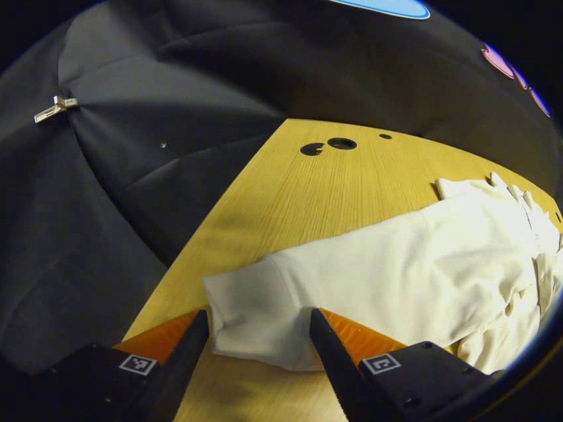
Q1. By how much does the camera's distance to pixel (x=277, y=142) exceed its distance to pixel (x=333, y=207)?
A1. About 143 mm.

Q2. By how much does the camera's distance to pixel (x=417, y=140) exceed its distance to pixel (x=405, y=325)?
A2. About 273 mm.

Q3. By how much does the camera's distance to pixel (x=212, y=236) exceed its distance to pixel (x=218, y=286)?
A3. About 63 mm.

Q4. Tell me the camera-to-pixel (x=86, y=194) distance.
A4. About 299 mm.

